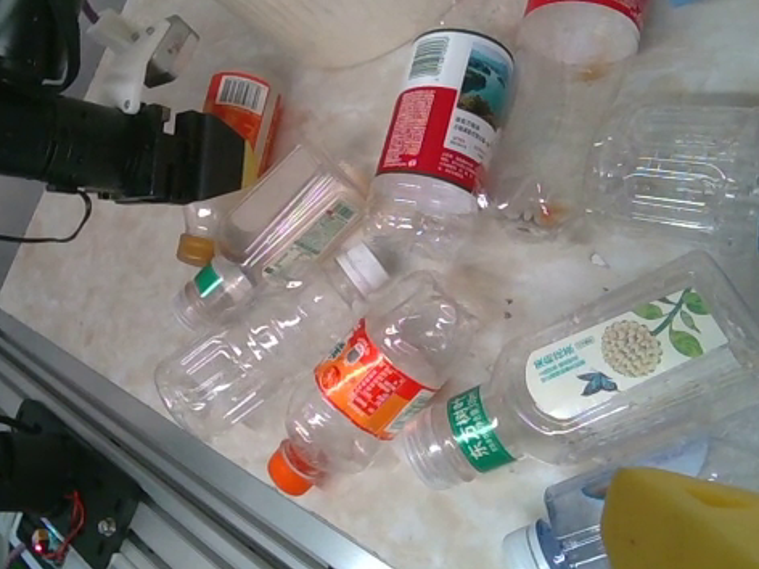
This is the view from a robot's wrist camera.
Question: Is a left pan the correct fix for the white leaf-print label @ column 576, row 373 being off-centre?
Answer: no

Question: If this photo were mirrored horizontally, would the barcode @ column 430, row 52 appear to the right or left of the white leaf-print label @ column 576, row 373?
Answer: right

